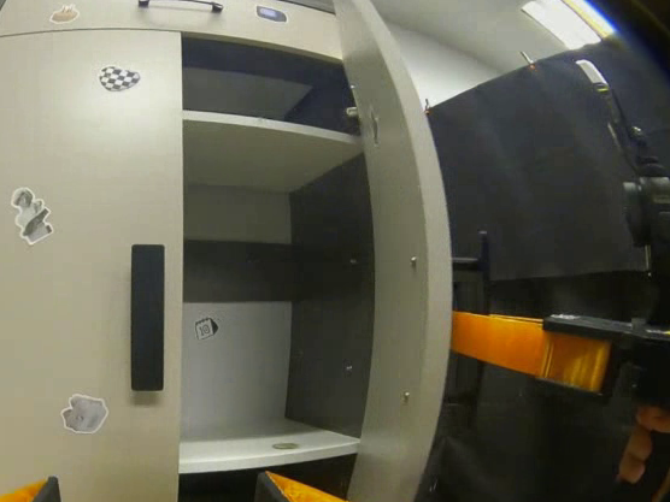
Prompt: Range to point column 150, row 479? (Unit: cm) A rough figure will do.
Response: 29

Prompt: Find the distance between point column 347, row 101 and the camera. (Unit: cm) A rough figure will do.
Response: 51

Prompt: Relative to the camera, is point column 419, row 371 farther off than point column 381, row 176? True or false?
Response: false

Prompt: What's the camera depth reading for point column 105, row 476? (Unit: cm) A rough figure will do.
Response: 27

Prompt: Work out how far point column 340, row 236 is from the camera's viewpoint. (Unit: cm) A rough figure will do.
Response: 58

